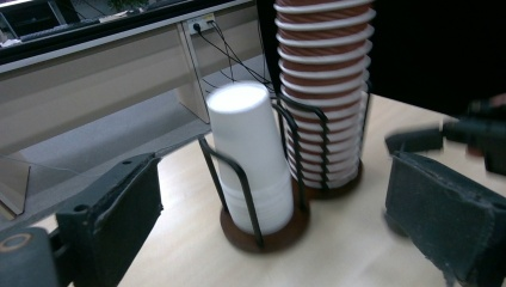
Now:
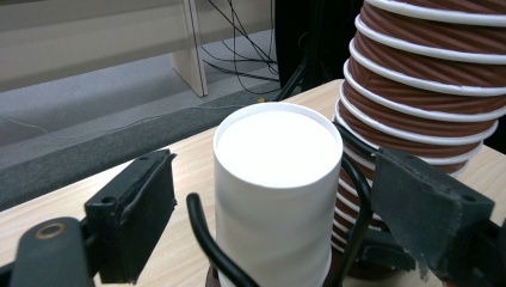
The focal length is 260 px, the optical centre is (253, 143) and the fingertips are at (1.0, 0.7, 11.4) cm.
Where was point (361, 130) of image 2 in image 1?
[293, 95]
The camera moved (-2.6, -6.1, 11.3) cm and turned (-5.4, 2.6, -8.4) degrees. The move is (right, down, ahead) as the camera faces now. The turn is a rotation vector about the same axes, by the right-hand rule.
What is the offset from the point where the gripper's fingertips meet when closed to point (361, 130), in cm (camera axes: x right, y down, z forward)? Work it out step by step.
In image 1: (293, 95)
Lens distortion: small
With the camera's turn undone = (293, 95) rotated by (5.4, -2.6, 8.4) degrees = (290, 75)
Disparity in x = 290 - 361 = -71 px
Pixels from centre = 290 - 253 = 37 px
Depth = (focal length * move right - pixels from centre * move ahead) / disparity = (260 * (-2.6) - 37 * 11.3) / (-71) = (-676 - 418.1) / (-71) = -1094.1 / (-71) = 15.4 cm
Right of the camera = (x - centre x) * depth / focal length = (361 - 253) * 15.4 / 260 = 6.4 cm
Down from the camera = (y - centre y) * depth / focal length = (130 - 143) * 15.4 / 260 = -0.8 cm
From the fingertips = (right, down, depth) - fingertips = (6.4, -0.8, 15.4) - (1.0, 0.7, 11.4) = (5.4, -1.5, 4.0) cm
If I closed now, would that point be between the fingertips? no
